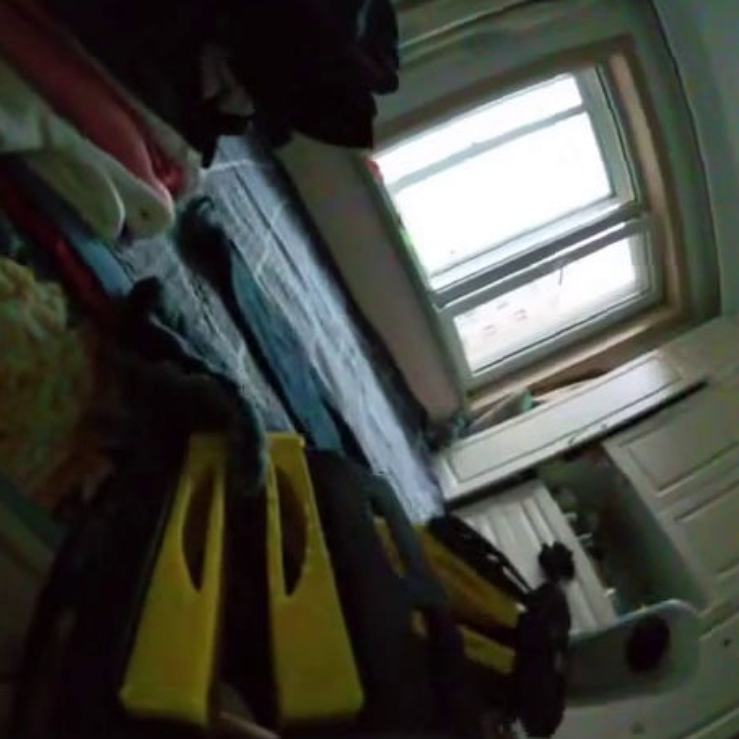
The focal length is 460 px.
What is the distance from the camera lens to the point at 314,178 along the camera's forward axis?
2.836 m

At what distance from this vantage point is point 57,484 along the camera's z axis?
0.269 meters

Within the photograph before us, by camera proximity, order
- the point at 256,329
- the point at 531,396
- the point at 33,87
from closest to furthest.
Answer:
the point at 33,87 < the point at 256,329 < the point at 531,396

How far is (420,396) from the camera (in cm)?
370.1

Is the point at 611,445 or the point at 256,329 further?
the point at 611,445

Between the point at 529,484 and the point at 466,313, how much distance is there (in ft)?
4.659

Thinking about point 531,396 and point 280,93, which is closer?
point 280,93

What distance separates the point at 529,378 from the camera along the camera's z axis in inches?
152.78

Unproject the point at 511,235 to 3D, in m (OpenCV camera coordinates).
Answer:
(1.198, -1.101, 3.754)

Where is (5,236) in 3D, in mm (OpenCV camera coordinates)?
(-249, -106, 254)

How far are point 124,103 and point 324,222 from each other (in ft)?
8.947

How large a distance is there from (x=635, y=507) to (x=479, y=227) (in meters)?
2.324

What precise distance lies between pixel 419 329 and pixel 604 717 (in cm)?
266.6

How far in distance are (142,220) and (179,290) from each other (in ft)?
0.323

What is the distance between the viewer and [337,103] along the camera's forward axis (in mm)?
464

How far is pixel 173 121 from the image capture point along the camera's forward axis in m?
0.391

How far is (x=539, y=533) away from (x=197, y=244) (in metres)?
2.721

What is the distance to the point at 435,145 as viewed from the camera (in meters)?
3.296

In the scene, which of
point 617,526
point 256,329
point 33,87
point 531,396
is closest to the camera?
point 33,87

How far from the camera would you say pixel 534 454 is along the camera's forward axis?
10.295 feet

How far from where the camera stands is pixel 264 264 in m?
1.071

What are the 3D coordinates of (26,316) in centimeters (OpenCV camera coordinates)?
(-22.9, -4.4, 25.6)

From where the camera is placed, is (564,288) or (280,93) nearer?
(280,93)
